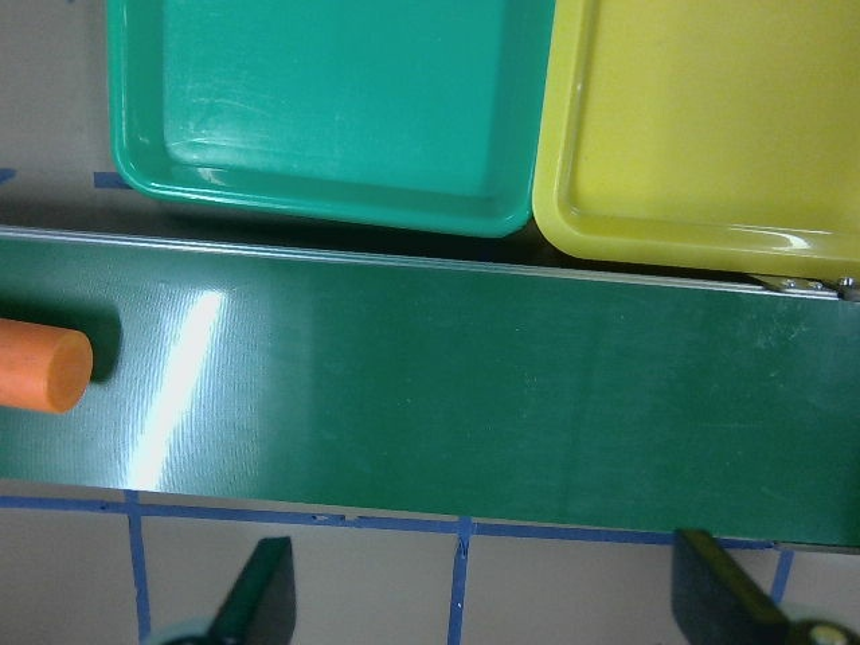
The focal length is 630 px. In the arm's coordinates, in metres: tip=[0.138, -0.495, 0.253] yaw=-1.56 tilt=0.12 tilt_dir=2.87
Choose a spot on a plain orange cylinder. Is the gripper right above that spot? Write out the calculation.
Plain orange cylinder: at (46, 362)
Where the gripper would land: (465, 352)
Offset right in the image ≈ -0.210 m
Offset up in the image ≈ 0.009 m
Image right, in the arm's axes = (cos(yaw), sin(yaw)) = (cos(-1.56), sin(-1.56)) = (0.011, -1.000)
Image up, in the arm's axes = (-sin(yaw), cos(yaw)) = (1.000, 0.011)
Move = offset right · image right + offset up · image up = -0.210 · (0.011, -1.000) + 0.009 · (1.000, 0.011) = (0.007, 0.210) m
New position = tip + move = (0.138, -0.495) + (0.007, 0.210) = (0.145, -0.285) m
Distance to move = √(0.007² + 0.210²) = 0.210 m
Lined up (within 0.02 m)? 0.210 ≥ 0.02, so no
